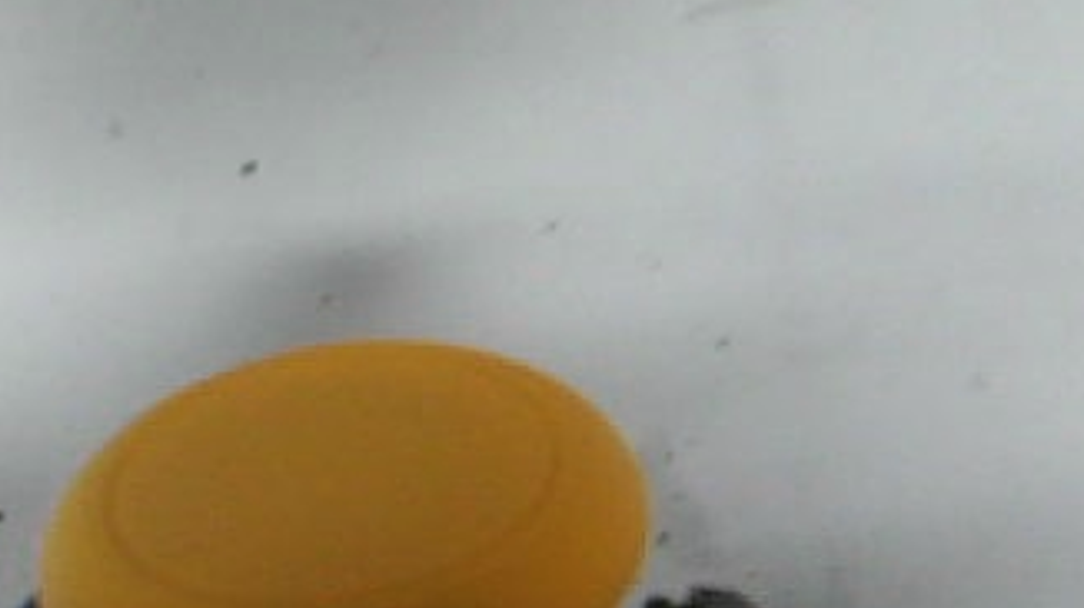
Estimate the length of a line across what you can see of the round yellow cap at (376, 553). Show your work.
True span ≈ 3.8 cm
Endpoints: (44, 553), (643, 553)
Apparent span = 643 - 44 = 599 px
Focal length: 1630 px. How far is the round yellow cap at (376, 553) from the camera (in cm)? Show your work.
Distance = focal length × true span / apparent span = 1630 × 3.8 / 599 = 10.3 cm
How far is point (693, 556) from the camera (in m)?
0.181
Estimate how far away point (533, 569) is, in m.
0.100
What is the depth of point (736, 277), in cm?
17.6
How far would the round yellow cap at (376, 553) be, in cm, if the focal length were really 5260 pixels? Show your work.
Distance = focal length × true span / apparent span = 5260 × 3.8 / 599 = 33.4 cm
